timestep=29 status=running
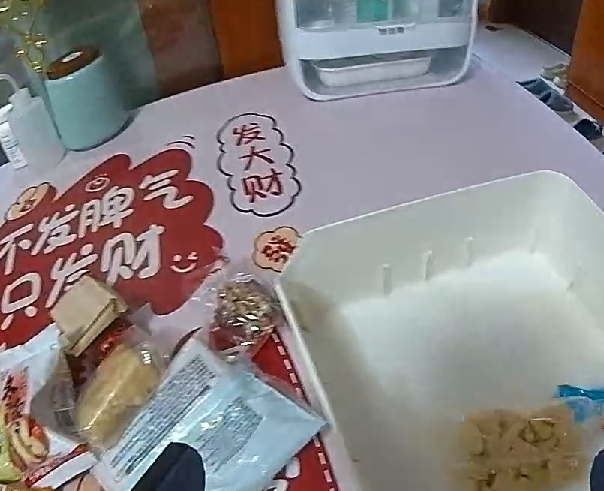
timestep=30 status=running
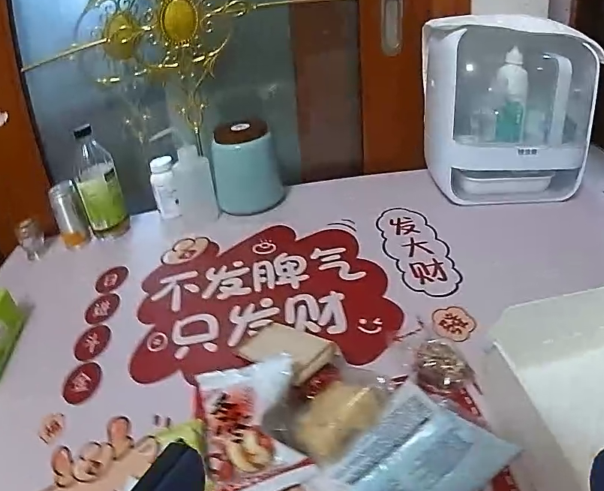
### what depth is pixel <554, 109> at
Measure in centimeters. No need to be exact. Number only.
60

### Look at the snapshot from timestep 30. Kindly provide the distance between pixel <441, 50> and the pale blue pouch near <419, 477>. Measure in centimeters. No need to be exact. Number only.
55

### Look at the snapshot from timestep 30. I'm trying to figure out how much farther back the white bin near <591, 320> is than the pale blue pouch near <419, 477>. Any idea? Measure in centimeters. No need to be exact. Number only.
8

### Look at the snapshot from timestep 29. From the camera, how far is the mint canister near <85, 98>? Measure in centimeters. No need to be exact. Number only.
58

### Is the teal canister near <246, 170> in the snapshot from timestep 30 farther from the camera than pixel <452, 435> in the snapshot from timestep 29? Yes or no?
Yes.

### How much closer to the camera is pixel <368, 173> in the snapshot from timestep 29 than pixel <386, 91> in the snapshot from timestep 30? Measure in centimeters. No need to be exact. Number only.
29

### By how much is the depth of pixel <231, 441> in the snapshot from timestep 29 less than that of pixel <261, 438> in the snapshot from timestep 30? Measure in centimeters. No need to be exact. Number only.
6

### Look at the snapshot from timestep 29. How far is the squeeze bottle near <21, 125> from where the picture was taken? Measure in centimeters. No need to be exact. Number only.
57

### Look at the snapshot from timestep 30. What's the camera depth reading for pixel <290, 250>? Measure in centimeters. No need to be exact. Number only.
65

